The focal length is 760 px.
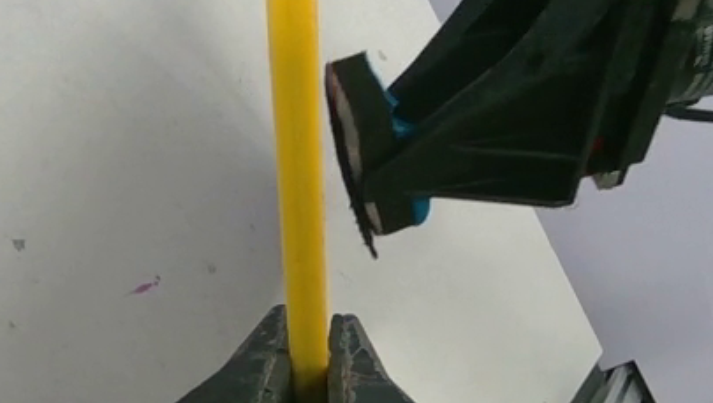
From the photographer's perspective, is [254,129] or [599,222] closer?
[254,129]

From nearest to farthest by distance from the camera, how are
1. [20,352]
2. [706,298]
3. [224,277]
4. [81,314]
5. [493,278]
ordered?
1. [20,352]
2. [81,314]
3. [224,277]
4. [493,278]
5. [706,298]

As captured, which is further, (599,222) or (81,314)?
(599,222)

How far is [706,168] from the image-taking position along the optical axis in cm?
71.8

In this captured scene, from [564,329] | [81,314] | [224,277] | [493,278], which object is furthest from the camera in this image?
[564,329]

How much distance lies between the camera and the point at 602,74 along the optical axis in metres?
0.248

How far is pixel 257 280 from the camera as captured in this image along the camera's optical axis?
0.363 m

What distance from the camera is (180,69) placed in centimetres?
39.0

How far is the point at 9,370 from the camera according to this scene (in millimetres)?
240

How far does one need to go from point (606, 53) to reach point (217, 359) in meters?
0.192

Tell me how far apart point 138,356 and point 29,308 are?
47mm

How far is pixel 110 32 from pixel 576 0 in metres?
0.218

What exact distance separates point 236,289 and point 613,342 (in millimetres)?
548

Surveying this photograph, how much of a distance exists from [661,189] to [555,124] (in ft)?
1.710

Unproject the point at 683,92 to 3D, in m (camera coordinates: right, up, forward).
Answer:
(0.117, 0.039, 0.277)

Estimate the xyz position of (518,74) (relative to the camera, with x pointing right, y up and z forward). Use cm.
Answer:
(5.4, 4.2, 25.6)

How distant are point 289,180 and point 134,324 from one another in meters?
0.211

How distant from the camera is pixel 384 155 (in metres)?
0.276

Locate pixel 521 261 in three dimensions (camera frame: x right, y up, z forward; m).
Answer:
(0.145, -0.053, 0.670)

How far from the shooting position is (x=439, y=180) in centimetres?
28.2

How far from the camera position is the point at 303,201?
0.101 m

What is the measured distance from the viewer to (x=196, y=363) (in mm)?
306
